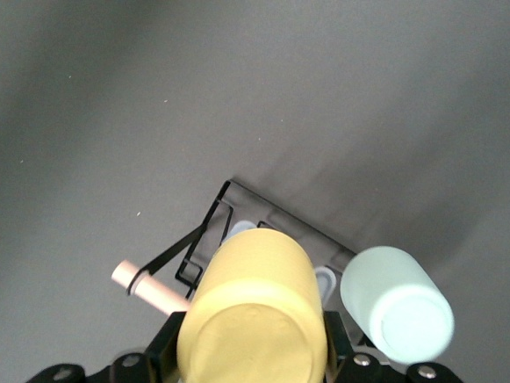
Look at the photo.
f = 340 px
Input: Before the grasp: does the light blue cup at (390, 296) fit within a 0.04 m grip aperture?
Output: no
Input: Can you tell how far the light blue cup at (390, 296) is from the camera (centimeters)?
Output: 22.9 cm
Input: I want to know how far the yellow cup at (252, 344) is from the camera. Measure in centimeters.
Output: 12.8 cm
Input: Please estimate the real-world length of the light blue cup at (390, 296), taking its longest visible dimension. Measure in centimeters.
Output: 10.0 cm
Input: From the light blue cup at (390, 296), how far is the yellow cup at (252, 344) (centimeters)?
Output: 13.4 cm
